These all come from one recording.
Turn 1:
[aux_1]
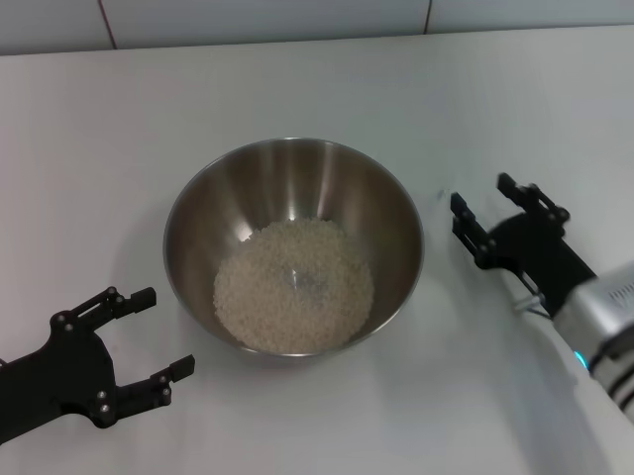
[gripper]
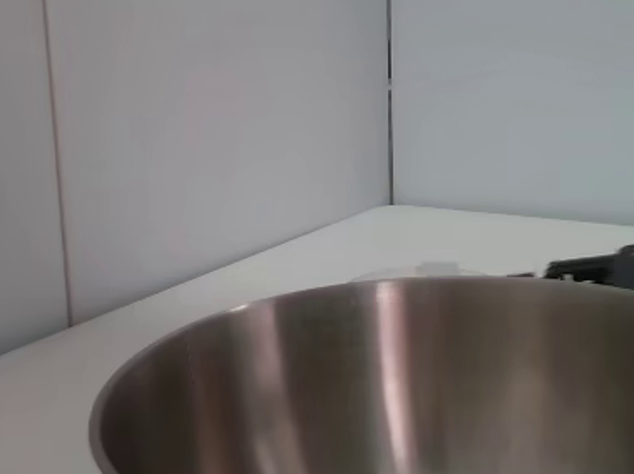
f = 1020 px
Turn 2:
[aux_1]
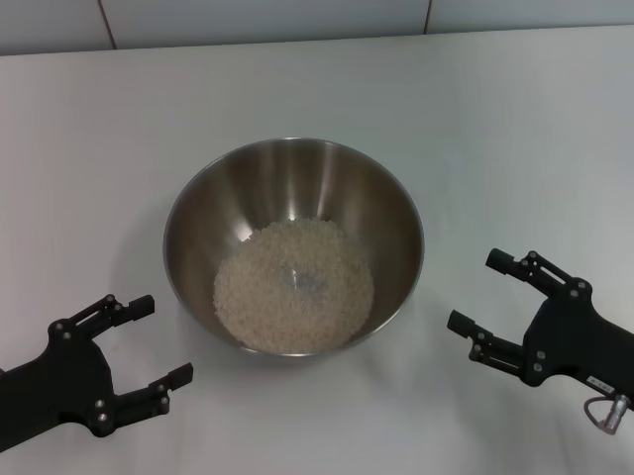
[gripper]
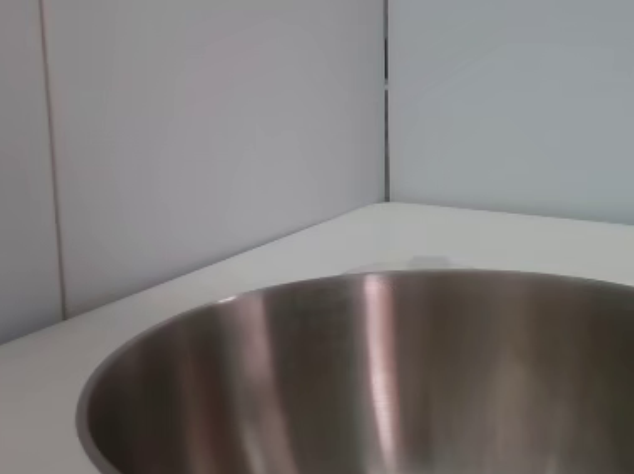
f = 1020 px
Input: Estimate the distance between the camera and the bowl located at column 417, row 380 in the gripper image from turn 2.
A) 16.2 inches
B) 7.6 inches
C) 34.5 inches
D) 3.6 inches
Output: A)
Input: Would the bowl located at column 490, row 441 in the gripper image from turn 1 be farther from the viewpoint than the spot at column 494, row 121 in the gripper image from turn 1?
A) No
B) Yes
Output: A)
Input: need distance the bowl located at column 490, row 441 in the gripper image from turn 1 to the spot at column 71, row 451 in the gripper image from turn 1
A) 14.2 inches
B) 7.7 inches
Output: B)
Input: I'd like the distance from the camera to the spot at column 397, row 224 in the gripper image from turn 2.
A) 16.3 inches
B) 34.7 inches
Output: B)
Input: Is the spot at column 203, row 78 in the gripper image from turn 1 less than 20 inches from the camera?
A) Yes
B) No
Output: B)
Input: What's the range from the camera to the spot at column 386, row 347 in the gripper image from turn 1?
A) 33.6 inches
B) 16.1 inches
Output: B)
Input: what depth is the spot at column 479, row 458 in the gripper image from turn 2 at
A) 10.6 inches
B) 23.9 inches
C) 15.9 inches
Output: C)
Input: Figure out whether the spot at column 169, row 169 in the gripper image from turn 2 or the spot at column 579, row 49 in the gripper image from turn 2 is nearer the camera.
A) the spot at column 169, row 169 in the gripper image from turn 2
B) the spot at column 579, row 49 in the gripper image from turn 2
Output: A)
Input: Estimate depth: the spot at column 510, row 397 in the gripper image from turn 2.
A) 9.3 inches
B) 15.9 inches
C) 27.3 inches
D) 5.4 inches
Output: B)
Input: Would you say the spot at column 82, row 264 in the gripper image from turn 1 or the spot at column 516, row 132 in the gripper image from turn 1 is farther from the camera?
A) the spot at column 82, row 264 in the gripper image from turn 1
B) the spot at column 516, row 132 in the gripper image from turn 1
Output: B)
